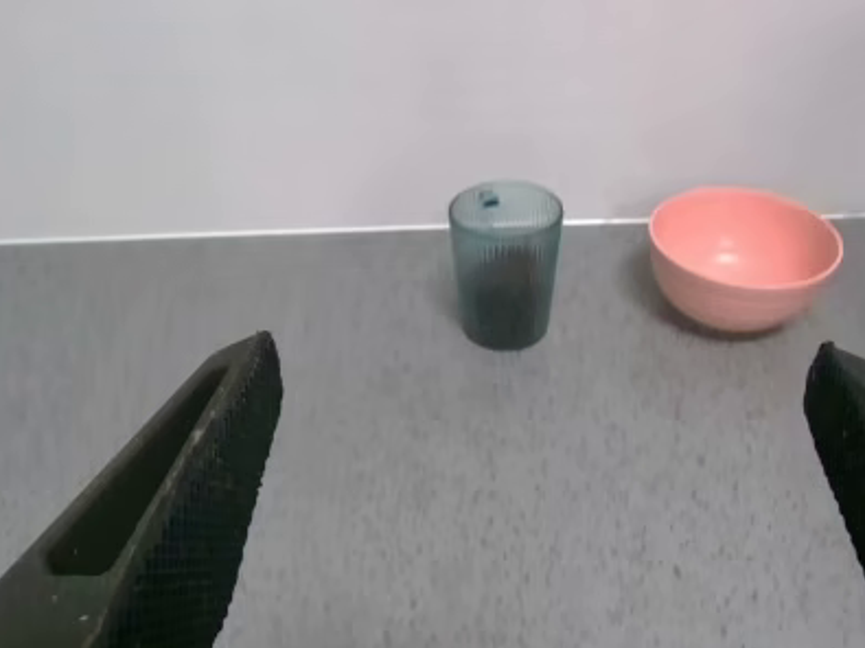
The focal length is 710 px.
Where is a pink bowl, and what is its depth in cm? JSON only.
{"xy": [747, 250], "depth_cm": 60.8}
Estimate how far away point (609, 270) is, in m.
0.651
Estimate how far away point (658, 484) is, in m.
0.466
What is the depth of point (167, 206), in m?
0.694
